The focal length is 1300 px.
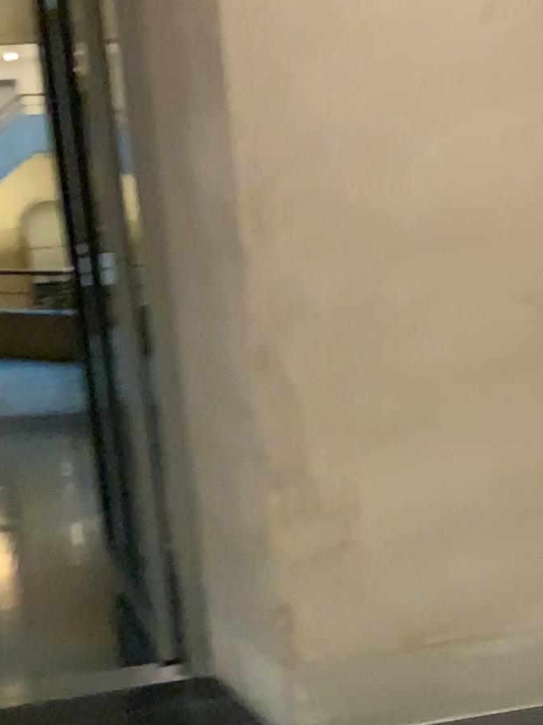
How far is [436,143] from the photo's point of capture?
127 inches

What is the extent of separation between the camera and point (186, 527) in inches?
148

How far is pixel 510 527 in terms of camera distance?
3.41 metres

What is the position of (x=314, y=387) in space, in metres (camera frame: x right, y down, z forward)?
(0.11, 0.06, 3.27)

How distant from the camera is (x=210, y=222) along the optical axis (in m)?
3.35

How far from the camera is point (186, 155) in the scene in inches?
131

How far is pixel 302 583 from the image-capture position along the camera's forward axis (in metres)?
3.34

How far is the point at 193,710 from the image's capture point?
369 cm

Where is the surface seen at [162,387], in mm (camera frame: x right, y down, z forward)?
(-297, 71, 3625)

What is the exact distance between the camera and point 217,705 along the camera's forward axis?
12.2ft

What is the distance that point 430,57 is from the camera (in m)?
3.20

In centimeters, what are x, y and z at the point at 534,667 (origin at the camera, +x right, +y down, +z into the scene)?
(72, 84, 349)
